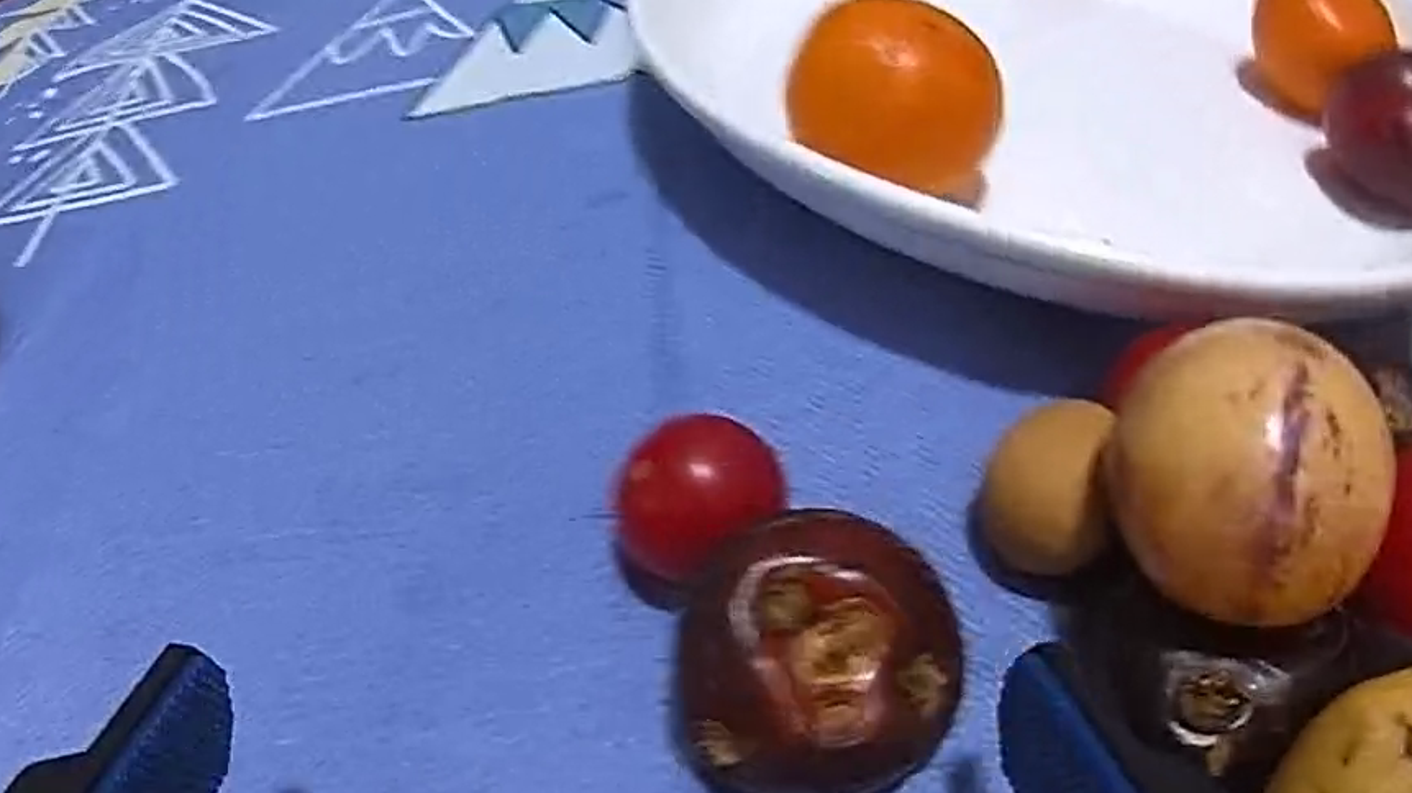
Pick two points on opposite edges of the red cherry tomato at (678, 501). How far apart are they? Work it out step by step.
Physical size: about 2.9 cm
Opposite edges: (618, 554), (756, 436)
Apparent size = sqrt((756 - 618)^2 + (554 - 436)^2) = 182 px
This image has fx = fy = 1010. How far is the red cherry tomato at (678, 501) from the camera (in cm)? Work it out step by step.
Distance from the camera = focal length * physical size / apparent size = 1010 * 2.9 / 182 = 16.1 cm
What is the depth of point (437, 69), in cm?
31.4
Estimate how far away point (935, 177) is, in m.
0.197
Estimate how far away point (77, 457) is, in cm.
20.7
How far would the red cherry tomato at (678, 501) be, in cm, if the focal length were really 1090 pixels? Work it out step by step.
Distance from the camera = focal length * physical size / apparent size = 1090 * 2.9 / 182 = 17.4 cm
